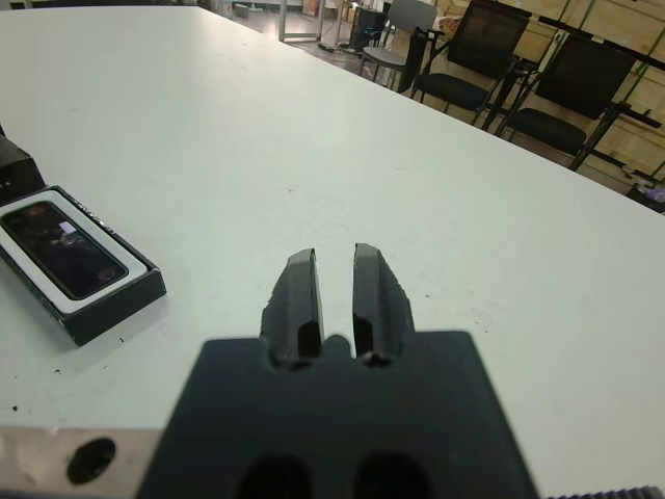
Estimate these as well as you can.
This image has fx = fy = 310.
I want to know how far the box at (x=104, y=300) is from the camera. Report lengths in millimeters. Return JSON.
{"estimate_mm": 153}
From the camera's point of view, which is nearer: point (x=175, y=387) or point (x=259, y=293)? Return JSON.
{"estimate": "point (x=175, y=387)"}
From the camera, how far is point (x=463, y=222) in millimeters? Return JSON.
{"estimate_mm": 309}
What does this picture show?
A dark two-fingered gripper is held over a white table with an open box containing a phone on the left, and several chairs stand in the background.
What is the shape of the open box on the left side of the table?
Rectangular
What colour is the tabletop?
White
